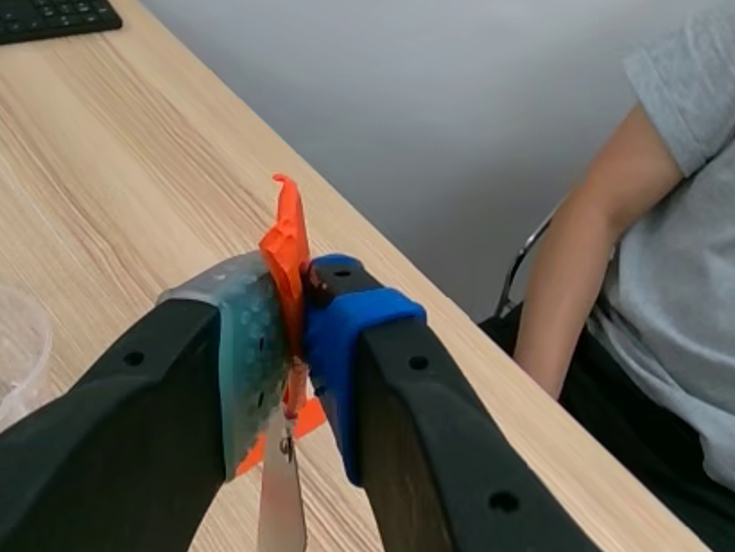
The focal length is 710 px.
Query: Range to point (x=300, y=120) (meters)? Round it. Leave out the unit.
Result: 1.00
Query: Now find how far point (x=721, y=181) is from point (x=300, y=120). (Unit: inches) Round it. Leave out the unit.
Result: 22
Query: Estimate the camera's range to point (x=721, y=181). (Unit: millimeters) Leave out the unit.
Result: 714
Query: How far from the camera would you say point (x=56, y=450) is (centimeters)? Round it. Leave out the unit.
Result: 7
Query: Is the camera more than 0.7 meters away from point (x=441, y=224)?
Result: Yes.
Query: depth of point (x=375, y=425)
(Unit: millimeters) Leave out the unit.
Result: 96
